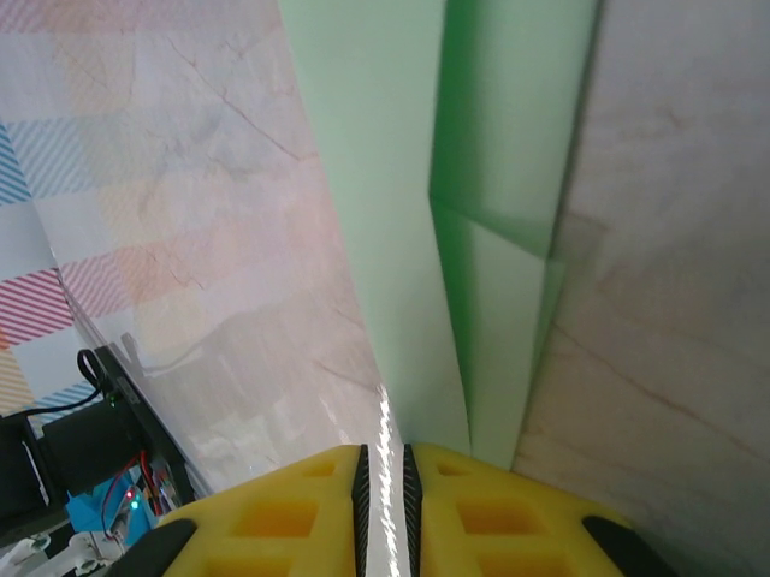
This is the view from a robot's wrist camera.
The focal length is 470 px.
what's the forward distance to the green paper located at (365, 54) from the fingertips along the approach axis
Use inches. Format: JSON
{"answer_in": 0.4}
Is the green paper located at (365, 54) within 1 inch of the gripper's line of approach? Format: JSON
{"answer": false}
